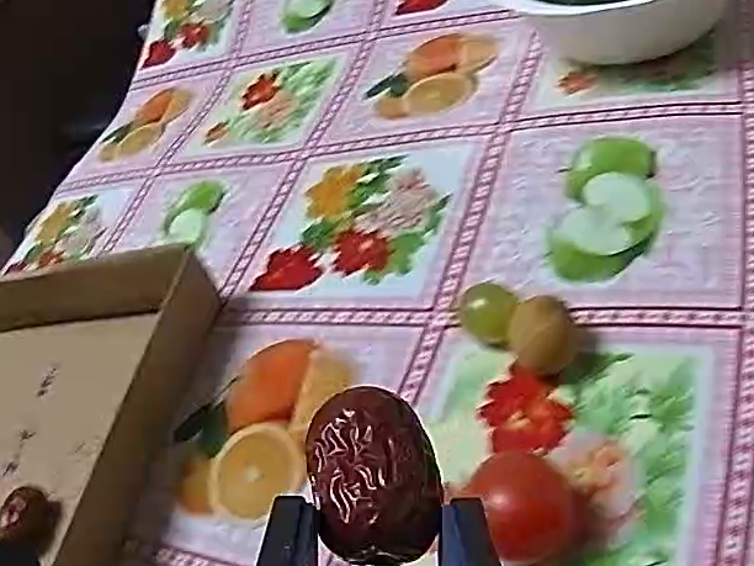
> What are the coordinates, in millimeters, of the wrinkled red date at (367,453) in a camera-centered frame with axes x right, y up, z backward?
(-1, -21, -123)
